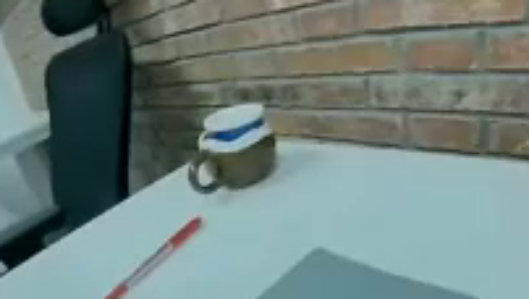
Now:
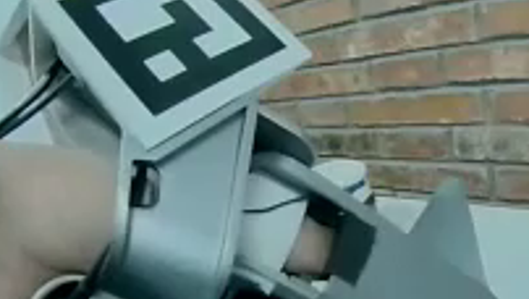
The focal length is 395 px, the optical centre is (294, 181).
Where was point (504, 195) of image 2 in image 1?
[418, 143]
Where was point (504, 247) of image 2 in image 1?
[386, 185]
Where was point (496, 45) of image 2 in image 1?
out of view
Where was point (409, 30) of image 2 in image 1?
out of view
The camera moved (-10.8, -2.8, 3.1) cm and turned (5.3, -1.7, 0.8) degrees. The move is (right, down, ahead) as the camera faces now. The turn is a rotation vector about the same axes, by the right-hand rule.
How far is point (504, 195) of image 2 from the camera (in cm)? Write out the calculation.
Match in image 1: (418, 143)
Lens distortion: too large to triangulate
Depth ≈ 55.9 cm
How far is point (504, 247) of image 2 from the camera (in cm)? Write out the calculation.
Match in image 1: (386, 185)
Lens distortion: too large to triangulate
Depth ≈ 38.2 cm
